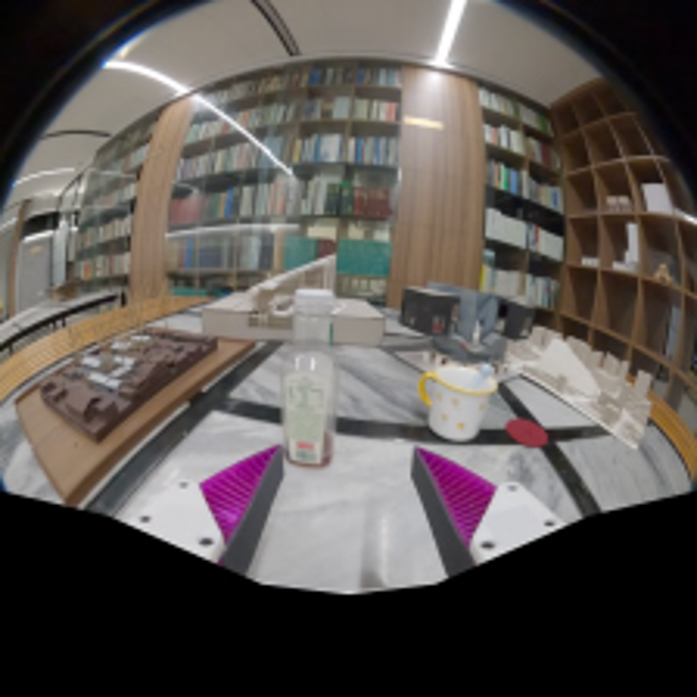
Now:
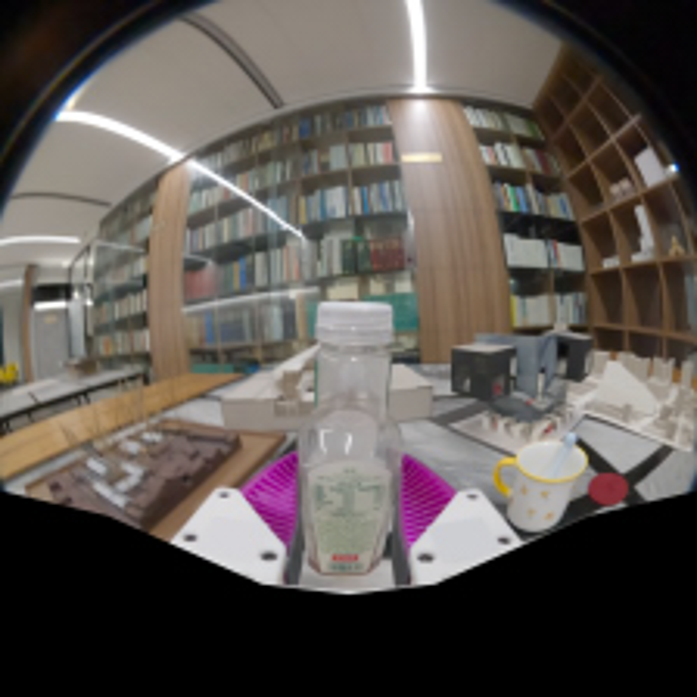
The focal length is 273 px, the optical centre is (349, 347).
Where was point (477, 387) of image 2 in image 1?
[421, 323]
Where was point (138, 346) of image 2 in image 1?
[117, 269]
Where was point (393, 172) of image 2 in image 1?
[392, 131]
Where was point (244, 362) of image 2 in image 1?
[217, 288]
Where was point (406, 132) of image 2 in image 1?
[414, 97]
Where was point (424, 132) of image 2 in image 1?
[432, 101]
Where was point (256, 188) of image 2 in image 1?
[256, 125]
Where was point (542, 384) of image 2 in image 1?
[479, 333]
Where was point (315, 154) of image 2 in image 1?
[320, 101]
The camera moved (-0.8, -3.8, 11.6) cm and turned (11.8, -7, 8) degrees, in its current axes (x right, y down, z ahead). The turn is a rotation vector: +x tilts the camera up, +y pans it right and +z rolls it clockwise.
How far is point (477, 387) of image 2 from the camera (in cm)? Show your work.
Same point in image 1: (421, 323)
Lens distortion: too large to triangulate
Depth ≈ 48.2 cm
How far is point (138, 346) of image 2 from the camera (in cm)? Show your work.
Same point in image 1: (117, 269)
Lens distortion: too large to triangulate
Depth ≈ 263.2 cm
